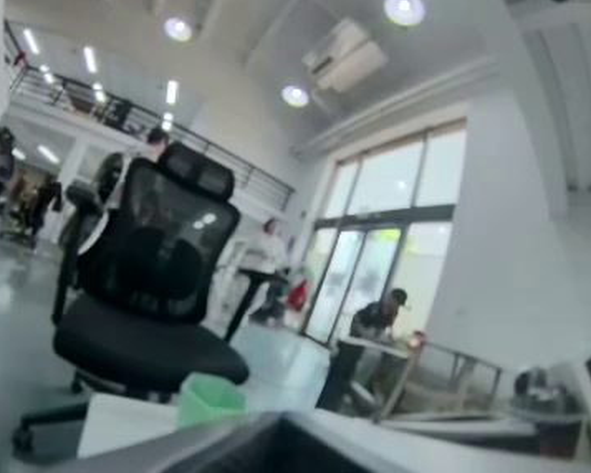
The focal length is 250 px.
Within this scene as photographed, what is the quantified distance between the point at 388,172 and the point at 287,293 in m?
3.08

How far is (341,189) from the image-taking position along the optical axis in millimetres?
5829

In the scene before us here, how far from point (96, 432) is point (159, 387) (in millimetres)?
313

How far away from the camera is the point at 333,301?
4.46 meters

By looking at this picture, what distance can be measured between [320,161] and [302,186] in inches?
31.09

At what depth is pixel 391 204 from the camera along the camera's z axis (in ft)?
14.31

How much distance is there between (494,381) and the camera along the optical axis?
1.64 meters

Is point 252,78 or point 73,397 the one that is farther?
point 252,78

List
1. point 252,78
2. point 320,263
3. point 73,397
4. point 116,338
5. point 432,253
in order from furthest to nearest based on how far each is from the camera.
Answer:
point 252,78 → point 320,263 → point 432,253 → point 73,397 → point 116,338

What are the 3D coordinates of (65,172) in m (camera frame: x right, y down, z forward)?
(-4.461, -1.485, 3.858)

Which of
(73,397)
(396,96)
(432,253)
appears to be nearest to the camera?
(73,397)

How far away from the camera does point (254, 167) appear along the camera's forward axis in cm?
630.5

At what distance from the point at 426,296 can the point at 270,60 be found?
5886 mm

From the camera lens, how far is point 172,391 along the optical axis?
439mm

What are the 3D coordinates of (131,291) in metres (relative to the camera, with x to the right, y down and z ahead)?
(-0.580, 0.178, 0.760)

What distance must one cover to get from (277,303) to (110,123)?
538.8cm

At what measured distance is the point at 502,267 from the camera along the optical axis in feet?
7.29

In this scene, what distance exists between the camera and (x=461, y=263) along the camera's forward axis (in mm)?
2625

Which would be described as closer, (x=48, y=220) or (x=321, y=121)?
(x=48, y=220)

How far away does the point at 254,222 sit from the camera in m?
6.21

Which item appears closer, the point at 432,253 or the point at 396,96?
the point at 432,253

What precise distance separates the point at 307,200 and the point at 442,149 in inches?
125.38

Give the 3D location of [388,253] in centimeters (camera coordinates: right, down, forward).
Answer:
(151.1, 25.4, 397.7)
